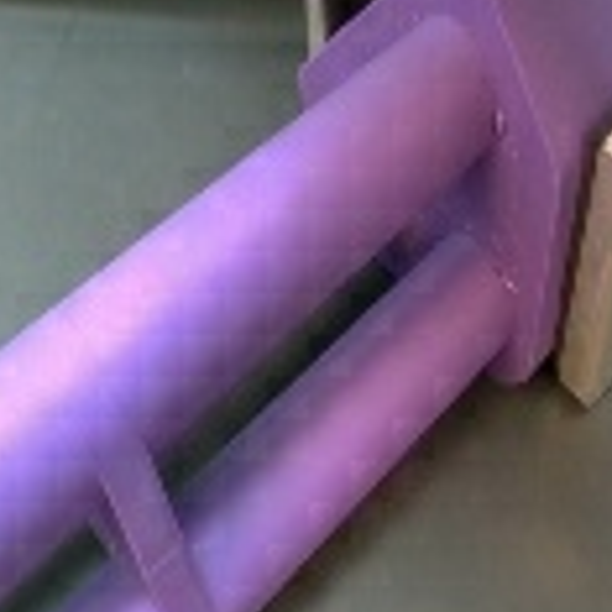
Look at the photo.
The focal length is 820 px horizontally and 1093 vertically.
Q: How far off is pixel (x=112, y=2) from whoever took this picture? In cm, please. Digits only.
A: 19.4
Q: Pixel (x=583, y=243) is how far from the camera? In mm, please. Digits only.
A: 115
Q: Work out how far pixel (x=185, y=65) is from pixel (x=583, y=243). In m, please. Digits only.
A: 0.100
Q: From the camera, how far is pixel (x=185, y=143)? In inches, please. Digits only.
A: 6.7
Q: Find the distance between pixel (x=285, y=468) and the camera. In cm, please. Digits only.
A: 11.1
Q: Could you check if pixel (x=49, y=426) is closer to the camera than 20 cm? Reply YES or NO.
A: YES
